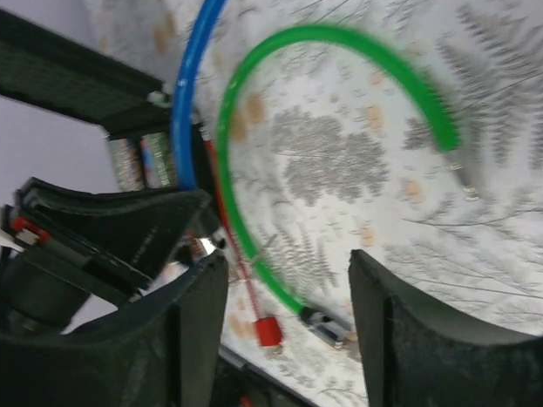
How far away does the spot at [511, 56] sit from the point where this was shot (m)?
Close to 0.189 m.

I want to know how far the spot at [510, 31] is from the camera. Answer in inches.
It's about 7.3 in away.

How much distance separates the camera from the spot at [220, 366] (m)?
Roughly 0.617 m from the viewpoint.

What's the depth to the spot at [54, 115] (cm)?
The camera is 71.5 cm from the spot at [54, 115].

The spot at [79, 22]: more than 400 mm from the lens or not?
yes

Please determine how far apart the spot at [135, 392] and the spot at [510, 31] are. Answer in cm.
I get 22.5 cm.

